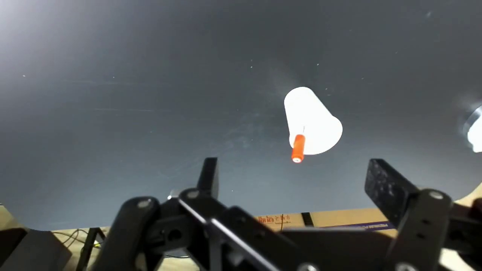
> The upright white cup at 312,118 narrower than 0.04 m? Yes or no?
No
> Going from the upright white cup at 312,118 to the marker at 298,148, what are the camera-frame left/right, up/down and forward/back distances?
Left by 0.024 m, down by 0.050 m and back by 0.002 m
